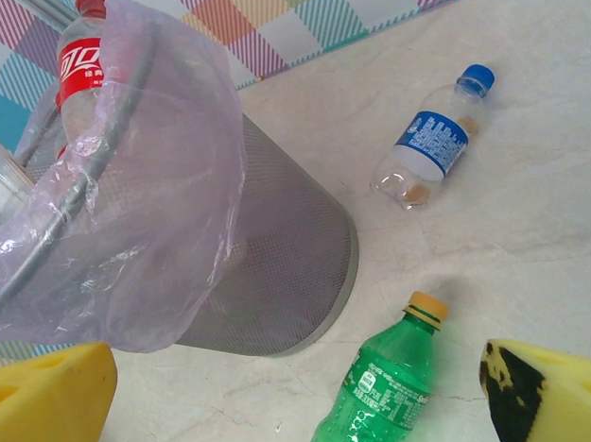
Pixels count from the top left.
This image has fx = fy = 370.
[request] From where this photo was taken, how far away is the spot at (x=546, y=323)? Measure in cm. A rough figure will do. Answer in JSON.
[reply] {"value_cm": 27}
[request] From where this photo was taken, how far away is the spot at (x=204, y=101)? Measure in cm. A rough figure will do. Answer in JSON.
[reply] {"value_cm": 23}
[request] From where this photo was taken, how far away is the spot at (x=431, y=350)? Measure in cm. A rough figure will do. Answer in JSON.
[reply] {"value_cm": 29}
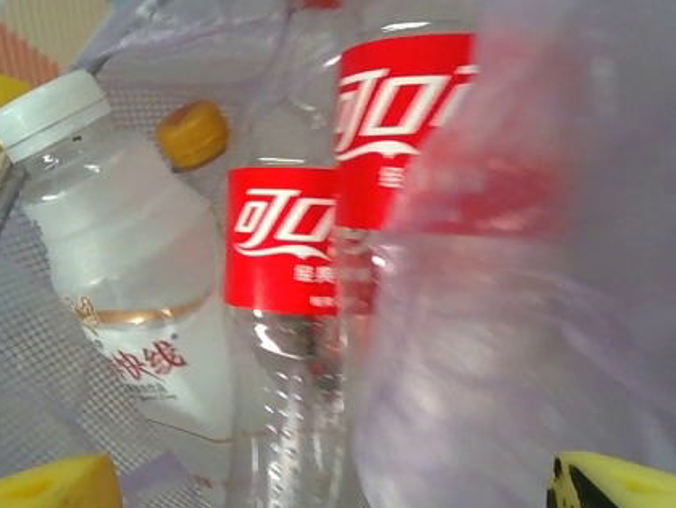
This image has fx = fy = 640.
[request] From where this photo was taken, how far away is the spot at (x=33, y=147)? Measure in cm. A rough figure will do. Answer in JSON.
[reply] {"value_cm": 21}
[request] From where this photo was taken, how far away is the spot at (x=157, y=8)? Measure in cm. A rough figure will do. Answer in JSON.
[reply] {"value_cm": 23}
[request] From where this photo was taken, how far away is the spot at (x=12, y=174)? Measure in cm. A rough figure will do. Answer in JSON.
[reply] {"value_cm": 23}
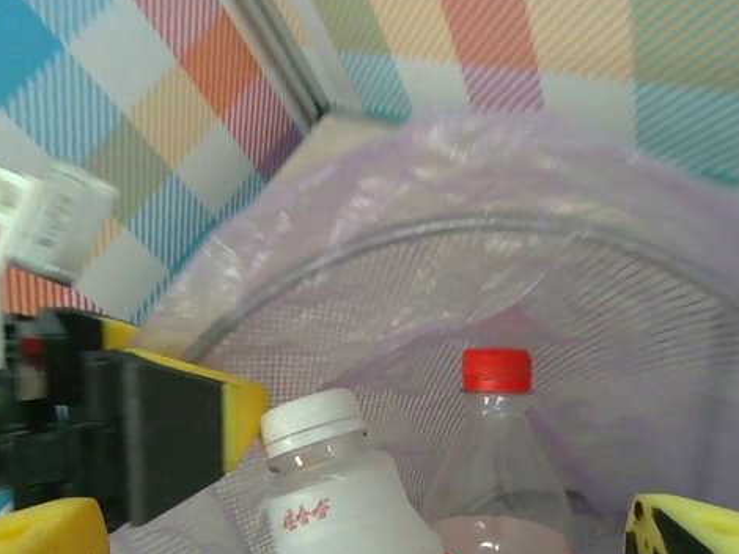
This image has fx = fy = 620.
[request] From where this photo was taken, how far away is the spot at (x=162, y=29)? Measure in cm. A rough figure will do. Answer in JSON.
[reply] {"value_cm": 66}
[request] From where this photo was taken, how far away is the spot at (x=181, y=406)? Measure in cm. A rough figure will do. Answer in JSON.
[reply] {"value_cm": 22}
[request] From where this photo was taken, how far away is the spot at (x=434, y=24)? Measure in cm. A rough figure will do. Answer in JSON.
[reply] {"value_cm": 60}
